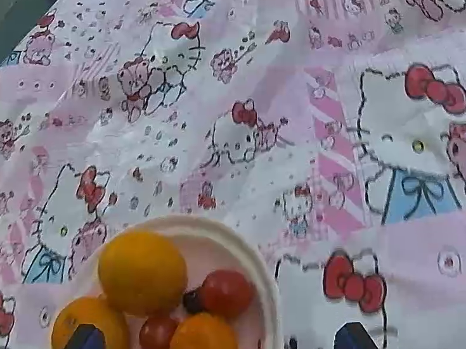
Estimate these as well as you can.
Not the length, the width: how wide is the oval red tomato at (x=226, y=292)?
31 mm

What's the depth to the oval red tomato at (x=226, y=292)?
236 mm

